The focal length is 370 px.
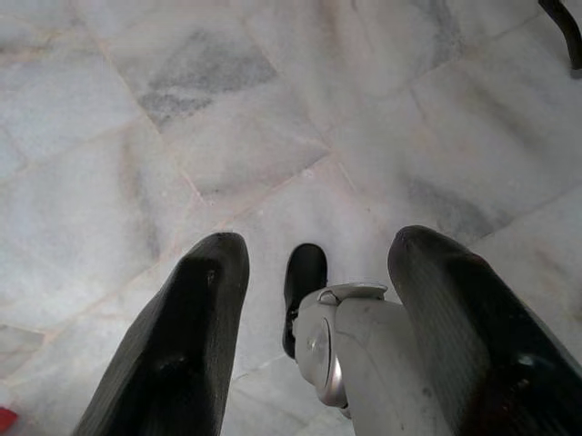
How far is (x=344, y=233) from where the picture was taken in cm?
66.8

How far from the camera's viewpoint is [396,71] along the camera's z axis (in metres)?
0.700

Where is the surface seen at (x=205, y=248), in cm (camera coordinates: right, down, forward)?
(-2.0, 0.7, 8.4)

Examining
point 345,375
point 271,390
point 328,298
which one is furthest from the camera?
point 271,390

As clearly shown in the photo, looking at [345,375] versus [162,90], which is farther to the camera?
[162,90]

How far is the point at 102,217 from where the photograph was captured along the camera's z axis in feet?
2.172

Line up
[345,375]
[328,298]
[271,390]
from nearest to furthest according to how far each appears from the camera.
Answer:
[345,375], [328,298], [271,390]

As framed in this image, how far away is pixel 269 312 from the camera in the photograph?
2.136 feet

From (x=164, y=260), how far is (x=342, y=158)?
369 mm

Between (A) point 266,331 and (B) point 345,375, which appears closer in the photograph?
(B) point 345,375

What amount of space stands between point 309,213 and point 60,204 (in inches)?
17.68

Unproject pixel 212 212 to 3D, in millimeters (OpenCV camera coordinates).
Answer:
(-146, -9, 666)

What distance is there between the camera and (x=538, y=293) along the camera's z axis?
0.672m

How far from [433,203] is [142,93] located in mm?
575

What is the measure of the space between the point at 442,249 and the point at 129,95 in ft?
2.389

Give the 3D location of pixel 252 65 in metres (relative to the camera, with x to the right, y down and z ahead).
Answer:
(-0.078, -0.285, 0.695)

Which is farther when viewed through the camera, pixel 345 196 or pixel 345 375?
pixel 345 196

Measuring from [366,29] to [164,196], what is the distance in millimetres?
496

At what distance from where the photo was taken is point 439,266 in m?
0.077

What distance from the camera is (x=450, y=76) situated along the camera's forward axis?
0.702 metres

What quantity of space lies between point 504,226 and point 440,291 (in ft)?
2.303

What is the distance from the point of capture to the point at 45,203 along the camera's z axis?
2.177 ft

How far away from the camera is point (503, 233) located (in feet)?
2.218
